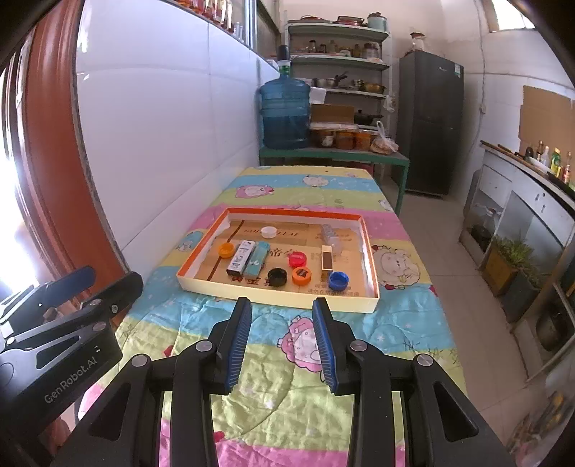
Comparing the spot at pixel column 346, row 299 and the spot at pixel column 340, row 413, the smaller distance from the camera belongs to the spot at pixel column 340, row 413.
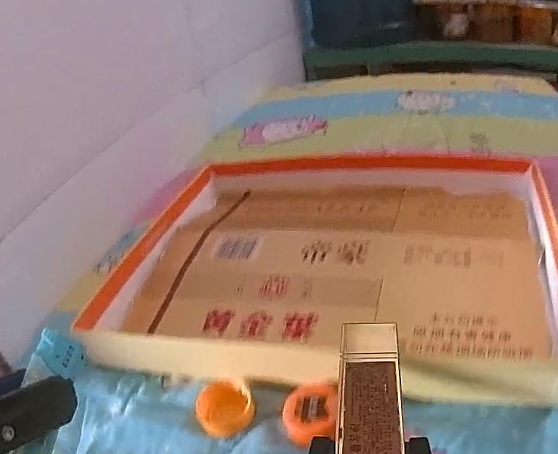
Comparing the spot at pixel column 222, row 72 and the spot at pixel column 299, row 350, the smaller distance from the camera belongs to the spot at pixel column 299, row 350.
